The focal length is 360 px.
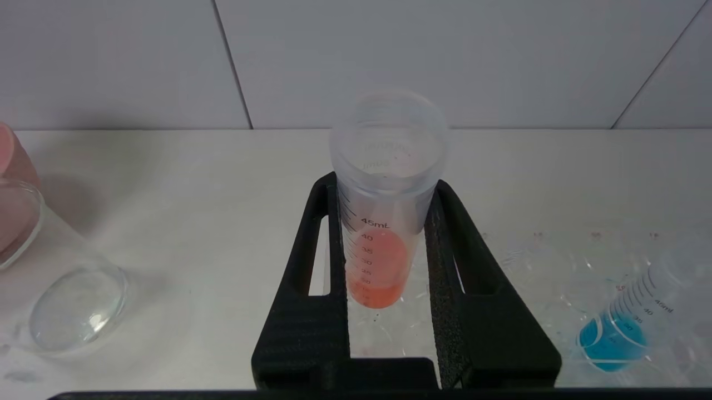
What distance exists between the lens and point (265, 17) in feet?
0.976

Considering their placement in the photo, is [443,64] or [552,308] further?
[443,64]

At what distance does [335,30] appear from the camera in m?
0.307

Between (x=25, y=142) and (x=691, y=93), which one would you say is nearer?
(x=691, y=93)

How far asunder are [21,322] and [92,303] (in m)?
0.051

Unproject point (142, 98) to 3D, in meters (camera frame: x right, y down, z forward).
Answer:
(-0.215, -0.101, 0.365)

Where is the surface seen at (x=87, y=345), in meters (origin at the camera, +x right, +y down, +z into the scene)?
(-0.195, 0.109, 0.261)

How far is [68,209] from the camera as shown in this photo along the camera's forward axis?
336mm

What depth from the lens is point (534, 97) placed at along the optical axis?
36.1 cm

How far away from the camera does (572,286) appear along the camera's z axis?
28.2cm

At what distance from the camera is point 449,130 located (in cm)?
39.1

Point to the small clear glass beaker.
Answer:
(67, 300)

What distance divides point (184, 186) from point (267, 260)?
0.407ft

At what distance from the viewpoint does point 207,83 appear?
351 millimetres

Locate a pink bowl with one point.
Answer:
[16,161]

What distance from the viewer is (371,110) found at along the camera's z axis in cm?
11.1

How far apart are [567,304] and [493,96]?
0.671 feet

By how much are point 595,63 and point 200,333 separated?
0.412m

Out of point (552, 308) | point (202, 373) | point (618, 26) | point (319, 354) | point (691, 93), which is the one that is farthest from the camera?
point (691, 93)
